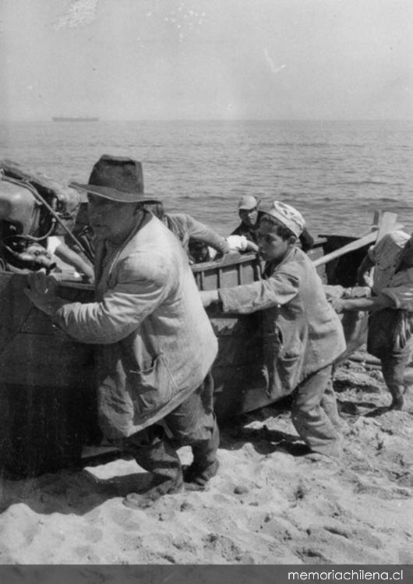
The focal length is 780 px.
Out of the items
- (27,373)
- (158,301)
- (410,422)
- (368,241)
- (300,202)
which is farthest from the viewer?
(300,202)

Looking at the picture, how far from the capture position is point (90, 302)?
4594mm

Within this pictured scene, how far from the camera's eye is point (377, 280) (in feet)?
21.1

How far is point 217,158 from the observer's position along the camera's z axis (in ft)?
168

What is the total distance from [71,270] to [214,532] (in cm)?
264

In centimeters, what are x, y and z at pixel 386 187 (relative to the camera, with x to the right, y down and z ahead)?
(792, -458, 3419)

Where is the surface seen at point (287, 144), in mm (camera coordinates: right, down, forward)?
(6888, -12459, 65875)

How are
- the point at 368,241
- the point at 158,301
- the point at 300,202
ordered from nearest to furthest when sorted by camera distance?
the point at 158,301, the point at 368,241, the point at 300,202

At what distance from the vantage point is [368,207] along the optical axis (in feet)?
94.3

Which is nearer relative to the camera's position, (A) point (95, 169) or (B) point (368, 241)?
(A) point (95, 169)

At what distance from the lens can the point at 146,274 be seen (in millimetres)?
3967

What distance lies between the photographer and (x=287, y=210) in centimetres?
491

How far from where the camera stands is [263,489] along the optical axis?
4.94 meters

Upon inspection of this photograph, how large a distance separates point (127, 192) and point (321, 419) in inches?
88.8

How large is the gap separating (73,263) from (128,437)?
73.3 inches

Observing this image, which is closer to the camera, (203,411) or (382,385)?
(203,411)

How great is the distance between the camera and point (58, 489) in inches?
186

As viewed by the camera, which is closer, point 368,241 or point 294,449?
point 294,449

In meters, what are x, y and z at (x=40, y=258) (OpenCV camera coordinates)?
(-1.13, -0.23, 5.29)

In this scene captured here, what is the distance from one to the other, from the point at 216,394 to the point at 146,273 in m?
1.74

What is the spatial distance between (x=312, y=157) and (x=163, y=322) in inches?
1966

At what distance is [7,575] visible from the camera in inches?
153

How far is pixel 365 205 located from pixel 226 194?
237 inches
